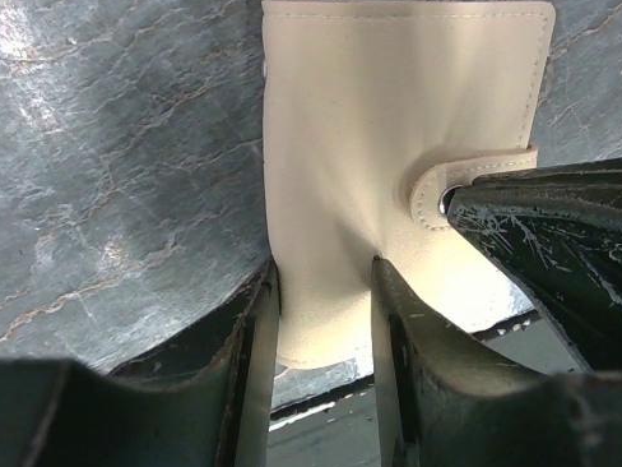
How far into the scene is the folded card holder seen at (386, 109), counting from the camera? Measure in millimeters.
124 mm
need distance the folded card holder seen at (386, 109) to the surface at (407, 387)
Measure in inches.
2.9 in
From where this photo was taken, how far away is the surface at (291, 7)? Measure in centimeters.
11.2 cm
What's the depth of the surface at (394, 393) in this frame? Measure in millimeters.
86 mm
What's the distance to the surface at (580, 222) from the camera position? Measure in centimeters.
9.5 cm
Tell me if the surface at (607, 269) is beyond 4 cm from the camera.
yes
